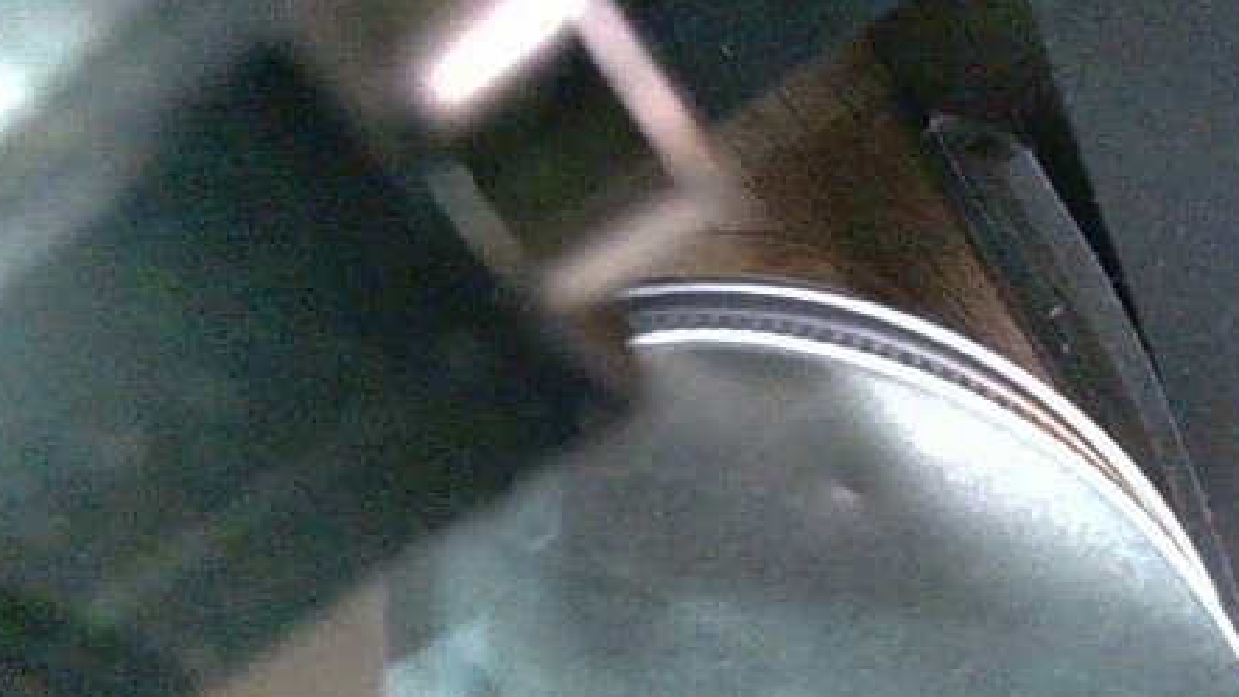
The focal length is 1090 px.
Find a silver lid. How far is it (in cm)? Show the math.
Pixel: (848, 676)
Endpoints: (432, 632), (1232, 632)
Size in pixels = 1232 - 432 = 800 px
Actual size ≈ 5.8 cm
Distance from the camera = focal length · actual size / size in pixels = 1090 · 5.8 / 800 = 7.9 cm
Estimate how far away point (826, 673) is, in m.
0.078
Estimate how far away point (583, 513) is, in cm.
7.6
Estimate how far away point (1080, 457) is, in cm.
7.7
